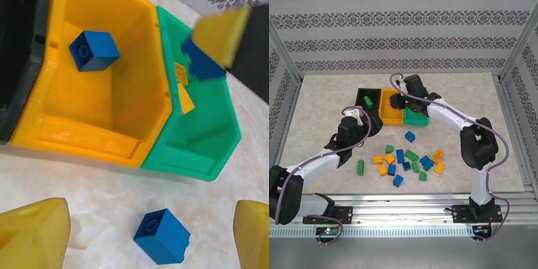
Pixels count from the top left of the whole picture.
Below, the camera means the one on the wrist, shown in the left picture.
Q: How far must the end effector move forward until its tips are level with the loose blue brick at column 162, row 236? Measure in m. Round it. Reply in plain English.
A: 0.11 meters more.
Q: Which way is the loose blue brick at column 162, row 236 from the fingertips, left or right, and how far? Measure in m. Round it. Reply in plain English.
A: Around 0.01 meters right.
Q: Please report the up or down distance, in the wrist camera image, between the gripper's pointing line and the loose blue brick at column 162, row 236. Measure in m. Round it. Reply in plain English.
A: Jog 0.14 meters down.
